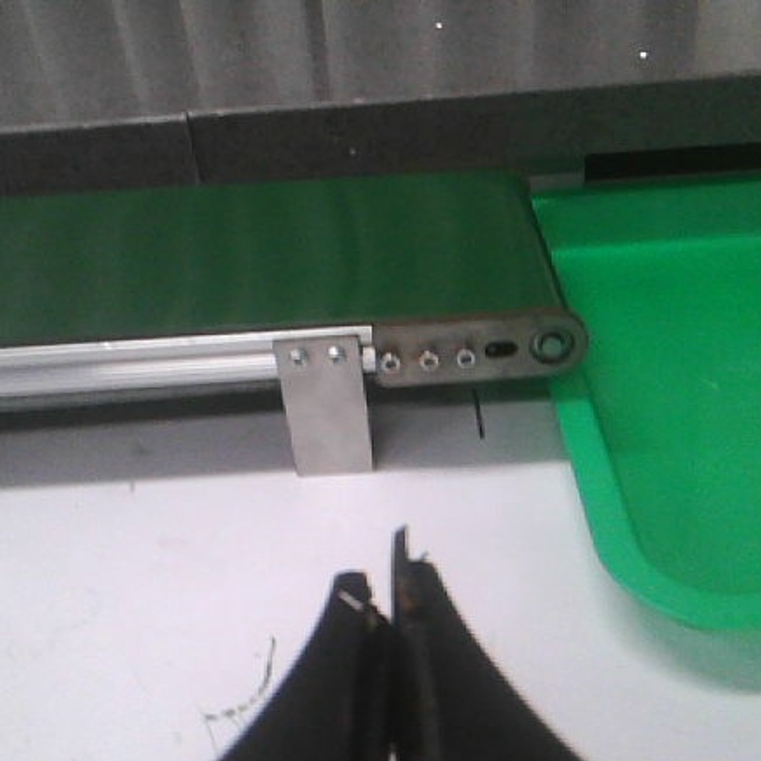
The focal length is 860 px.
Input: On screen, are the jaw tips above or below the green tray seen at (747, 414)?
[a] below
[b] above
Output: [a] below
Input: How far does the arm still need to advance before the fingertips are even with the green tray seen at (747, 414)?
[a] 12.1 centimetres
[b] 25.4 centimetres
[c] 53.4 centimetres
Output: [b] 25.4 centimetres
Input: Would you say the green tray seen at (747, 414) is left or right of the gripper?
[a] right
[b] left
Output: [a] right
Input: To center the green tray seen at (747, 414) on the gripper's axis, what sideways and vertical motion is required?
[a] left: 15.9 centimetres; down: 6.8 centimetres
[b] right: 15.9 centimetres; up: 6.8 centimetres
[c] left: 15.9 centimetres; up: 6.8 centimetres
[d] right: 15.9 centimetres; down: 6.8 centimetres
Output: [d] right: 15.9 centimetres; down: 6.8 centimetres
